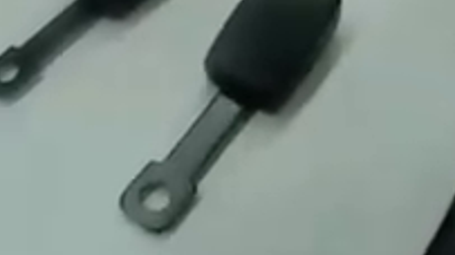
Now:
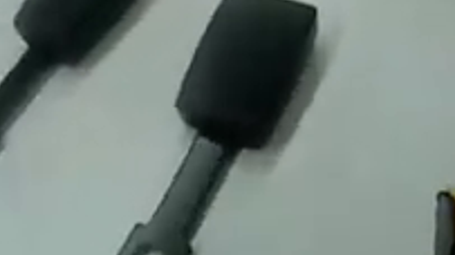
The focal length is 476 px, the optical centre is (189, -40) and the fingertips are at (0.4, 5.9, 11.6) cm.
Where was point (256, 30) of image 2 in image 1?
[285, 8]
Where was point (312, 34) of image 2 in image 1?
[335, 19]
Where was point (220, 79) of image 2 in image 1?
[246, 46]
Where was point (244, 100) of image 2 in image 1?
[265, 67]
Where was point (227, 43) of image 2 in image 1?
[257, 16]
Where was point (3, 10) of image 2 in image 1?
out of view
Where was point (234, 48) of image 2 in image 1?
[263, 20]
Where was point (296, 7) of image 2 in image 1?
out of view
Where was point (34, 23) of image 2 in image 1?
out of view
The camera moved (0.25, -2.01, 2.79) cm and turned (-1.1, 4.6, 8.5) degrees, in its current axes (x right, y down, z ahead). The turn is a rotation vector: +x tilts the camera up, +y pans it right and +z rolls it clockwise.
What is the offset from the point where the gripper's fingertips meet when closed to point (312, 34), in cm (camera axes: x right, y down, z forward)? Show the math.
Same point in image 1: (335, 19)
Lens distortion: small
Without the rotation = (335, 19) rotated by (1.1, -4.6, -8.5) degrees = (300, -10)
Disparity in y = -10 - 34 = -44 px
Pixels from centre = -10 - (-40) = 30 px
Depth = (focal length · move down - pixels from centre · move ahead) / disparity = (476 · (-2.01) - 30 · 2.79) / (-44) = (-956.76 - 83.7) / (-44) = -1040.46 / (-44) = 23.6 cm
Right of the camera ≈ 6.3 cm
Down from the camera ≈ 3.8 cm
From the fingertips = (right, down, depth) - fingertips = (6.3, 3.8, 23.6) - (0.4, 5.9, 11.6) = (5.9, -2.1, 12.0) cm
Would closing now pinch that exact spot? no
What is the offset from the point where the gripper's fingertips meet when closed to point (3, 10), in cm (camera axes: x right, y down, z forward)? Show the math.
Same point in image 1: out of view, so can't triangulate
Depth by eye ≈ 28.4 cm
Right of the camera ≈ -11.8 cm
Down from the camera ≈ 3.1 cm
From the fingertips = (right, down, depth) - fingertips = (-11.8, 3.1, 28.4) - (0.4, 5.9, 11.6) = (-12.2, -2.8, 16.8) cm
Would closing now pinch that exact spot? no
